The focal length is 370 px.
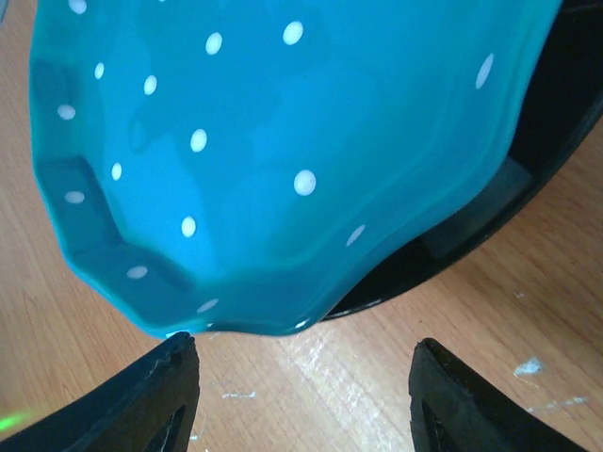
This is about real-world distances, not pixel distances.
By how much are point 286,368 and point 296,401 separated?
14 mm

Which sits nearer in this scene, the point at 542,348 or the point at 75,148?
the point at 542,348

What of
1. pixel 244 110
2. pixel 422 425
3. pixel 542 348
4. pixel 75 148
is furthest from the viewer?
pixel 75 148

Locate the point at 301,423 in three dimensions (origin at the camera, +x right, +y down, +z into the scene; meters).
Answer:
(0.000, 0.082, 0.151)

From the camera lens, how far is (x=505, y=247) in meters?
0.11

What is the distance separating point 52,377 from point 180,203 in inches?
8.28

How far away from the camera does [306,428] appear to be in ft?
0.49

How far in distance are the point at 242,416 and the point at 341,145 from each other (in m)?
0.13

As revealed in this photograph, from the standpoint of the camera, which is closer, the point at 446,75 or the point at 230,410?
the point at 446,75

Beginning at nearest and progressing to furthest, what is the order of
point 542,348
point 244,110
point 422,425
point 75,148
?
point 422,425, point 542,348, point 244,110, point 75,148

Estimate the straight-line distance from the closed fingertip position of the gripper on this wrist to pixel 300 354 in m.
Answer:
0.06

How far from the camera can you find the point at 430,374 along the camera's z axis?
8.0 cm

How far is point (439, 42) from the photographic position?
0.10 meters

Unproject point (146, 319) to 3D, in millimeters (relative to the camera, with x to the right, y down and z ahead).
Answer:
(-49, 30, 116)

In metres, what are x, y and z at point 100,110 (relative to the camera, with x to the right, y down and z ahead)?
(-0.090, -0.051, 0.164)

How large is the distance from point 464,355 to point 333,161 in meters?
0.08

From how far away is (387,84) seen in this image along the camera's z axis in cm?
10.5

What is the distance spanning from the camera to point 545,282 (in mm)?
108

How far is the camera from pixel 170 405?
7.7cm

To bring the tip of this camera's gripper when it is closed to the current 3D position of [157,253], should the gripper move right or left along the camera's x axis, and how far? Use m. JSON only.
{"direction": "left", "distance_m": 0.058}

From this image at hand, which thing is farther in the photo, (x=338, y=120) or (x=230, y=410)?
(x=230, y=410)

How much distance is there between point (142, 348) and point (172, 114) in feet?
0.44

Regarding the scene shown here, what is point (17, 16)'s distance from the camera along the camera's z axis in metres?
0.30

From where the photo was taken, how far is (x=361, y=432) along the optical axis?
13.7 cm

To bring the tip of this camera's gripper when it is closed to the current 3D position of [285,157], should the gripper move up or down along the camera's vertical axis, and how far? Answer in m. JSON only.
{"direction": "up", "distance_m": 0.054}

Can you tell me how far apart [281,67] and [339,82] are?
0.077ft

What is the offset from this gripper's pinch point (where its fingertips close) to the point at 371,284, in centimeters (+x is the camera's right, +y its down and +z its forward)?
(1.6, -1.8, -0.4)
